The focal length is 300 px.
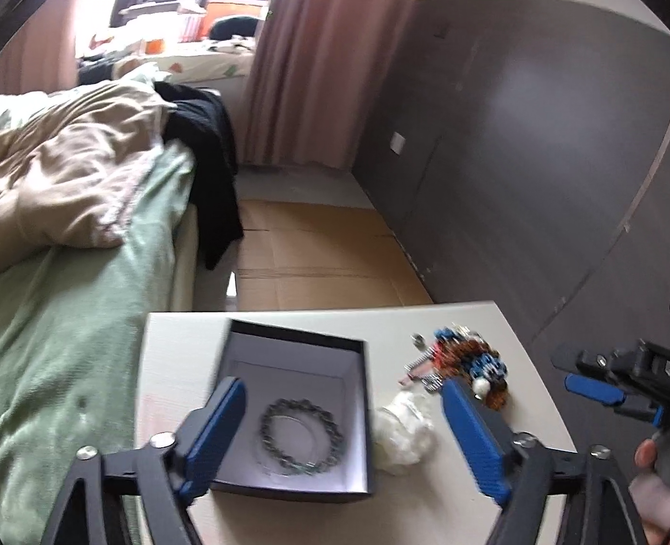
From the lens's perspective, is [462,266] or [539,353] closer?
[539,353]

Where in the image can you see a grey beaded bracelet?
(302, 434)

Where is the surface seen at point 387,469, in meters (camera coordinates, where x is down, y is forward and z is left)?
(0.157, 0.194, -0.042)

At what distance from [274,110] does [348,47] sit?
50.3 centimetres

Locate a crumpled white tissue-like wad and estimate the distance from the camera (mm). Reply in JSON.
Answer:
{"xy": [405, 439], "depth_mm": 217}

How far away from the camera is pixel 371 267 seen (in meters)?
1.115

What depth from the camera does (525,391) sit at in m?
0.277

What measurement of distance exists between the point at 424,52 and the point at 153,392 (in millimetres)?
1484

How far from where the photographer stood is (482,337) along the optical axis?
33.1cm

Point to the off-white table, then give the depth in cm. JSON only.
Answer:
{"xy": [388, 532], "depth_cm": 15.3}

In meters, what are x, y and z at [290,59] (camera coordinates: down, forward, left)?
(-1.030, 1.137, 0.219)

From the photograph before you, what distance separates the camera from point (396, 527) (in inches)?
6.18

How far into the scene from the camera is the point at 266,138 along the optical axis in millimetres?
1392

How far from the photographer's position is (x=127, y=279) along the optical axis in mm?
275

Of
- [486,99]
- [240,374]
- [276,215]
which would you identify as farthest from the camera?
[276,215]

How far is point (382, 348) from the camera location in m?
0.289

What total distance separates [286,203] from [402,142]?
23.84 inches

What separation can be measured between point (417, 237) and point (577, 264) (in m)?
0.690

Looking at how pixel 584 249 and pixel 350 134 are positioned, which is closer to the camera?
pixel 584 249

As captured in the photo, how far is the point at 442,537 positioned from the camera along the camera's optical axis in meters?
0.151
